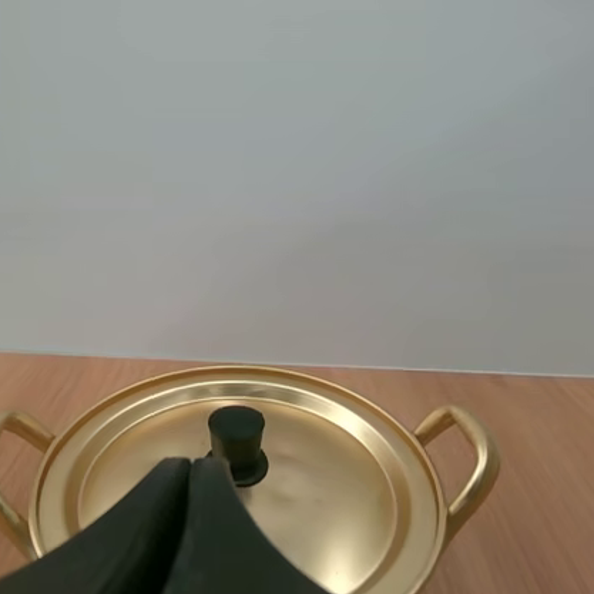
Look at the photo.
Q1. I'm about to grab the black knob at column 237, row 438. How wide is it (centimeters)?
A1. Around 2.0 centimeters across.

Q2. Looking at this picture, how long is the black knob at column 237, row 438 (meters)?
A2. It comes to about 0.032 meters.

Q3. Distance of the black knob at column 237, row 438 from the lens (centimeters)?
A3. 21.3 centimeters.

